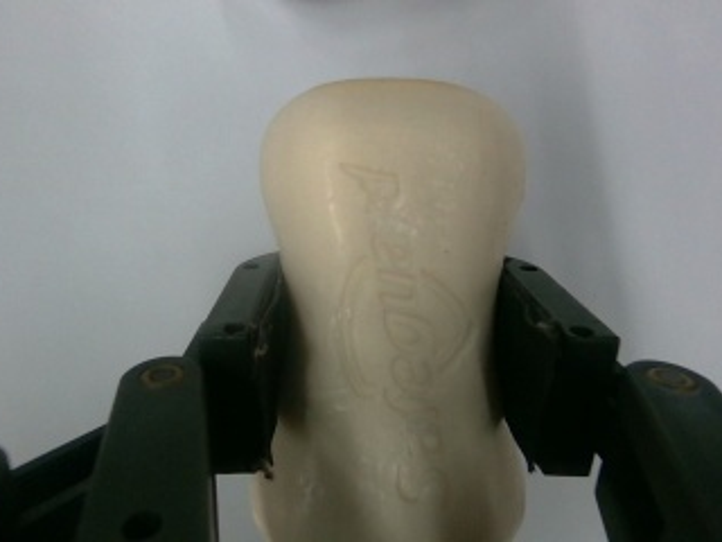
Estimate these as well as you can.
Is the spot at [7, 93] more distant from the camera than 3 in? Yes
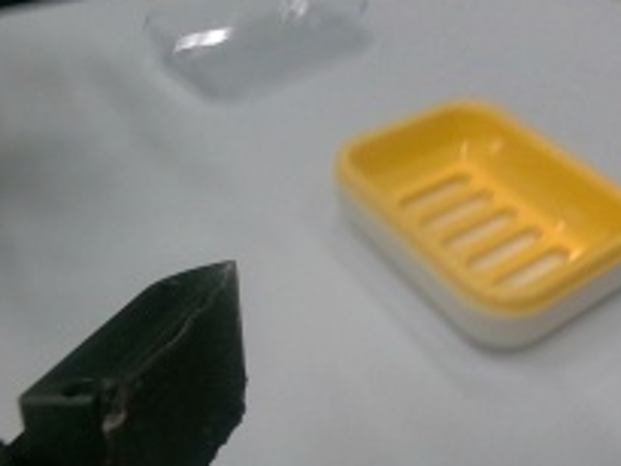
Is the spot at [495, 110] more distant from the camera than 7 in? Yes
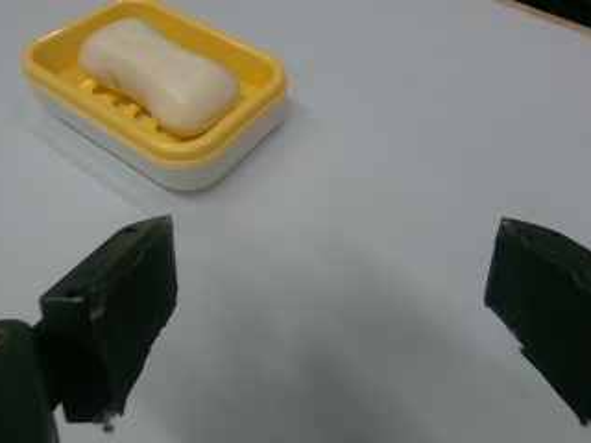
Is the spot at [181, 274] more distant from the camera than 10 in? No
